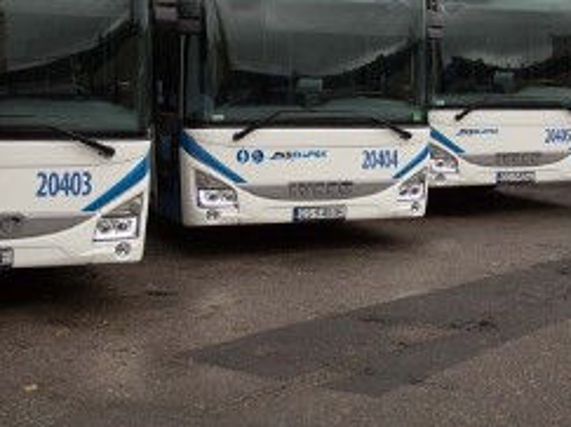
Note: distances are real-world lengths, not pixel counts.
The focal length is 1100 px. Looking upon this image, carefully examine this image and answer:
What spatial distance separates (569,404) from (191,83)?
5.26 m

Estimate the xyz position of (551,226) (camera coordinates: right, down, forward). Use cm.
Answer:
(301, 16, 1233)

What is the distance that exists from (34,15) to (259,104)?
8.69ft

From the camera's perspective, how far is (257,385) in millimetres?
6180

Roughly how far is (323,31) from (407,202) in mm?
1811

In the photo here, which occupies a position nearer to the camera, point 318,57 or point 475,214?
point 318,57

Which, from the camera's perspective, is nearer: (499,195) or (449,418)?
(449,418)

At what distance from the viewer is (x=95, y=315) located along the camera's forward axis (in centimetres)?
809

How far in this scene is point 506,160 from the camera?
42.2 ft

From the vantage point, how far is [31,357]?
6935 mm

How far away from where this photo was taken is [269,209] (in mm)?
9949

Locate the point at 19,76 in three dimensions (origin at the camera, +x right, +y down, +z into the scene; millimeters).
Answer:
(-1771, -939, 7713)

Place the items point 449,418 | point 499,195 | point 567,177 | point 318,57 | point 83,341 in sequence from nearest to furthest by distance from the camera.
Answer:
point 449,418
point 83,341
point 318,57
point 567,177
point 499,195

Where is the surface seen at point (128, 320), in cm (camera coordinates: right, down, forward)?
(-106, 72, 793)

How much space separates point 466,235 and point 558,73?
2824 millimetres

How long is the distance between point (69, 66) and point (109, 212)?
1044 mm

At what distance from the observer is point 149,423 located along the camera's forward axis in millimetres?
5602

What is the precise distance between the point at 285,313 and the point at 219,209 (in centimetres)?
207

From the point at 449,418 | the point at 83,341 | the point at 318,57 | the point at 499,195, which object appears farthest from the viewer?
the point at 499,195

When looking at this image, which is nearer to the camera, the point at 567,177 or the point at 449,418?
the point at 449,418

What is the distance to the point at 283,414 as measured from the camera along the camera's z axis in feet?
18.5

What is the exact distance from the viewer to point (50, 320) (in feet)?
26.1

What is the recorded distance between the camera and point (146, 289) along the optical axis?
9028 millimetres
